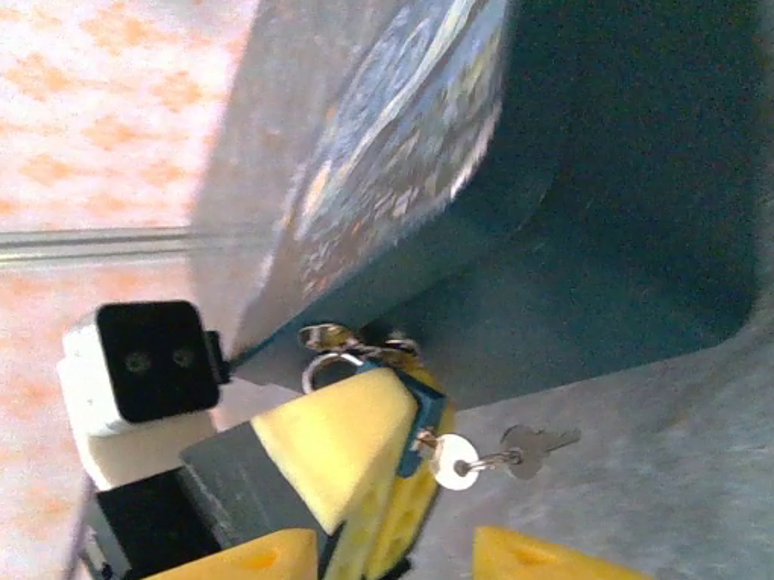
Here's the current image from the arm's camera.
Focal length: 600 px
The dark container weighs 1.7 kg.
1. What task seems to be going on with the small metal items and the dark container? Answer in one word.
Placing
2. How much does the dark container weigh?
The dark container weighs 1.7 kg.
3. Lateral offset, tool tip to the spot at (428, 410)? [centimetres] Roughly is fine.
right: 1 centimetre
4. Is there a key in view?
Yes, a silver key is hanging beside the yellow gripper.
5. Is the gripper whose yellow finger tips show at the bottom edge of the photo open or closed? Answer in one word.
Open
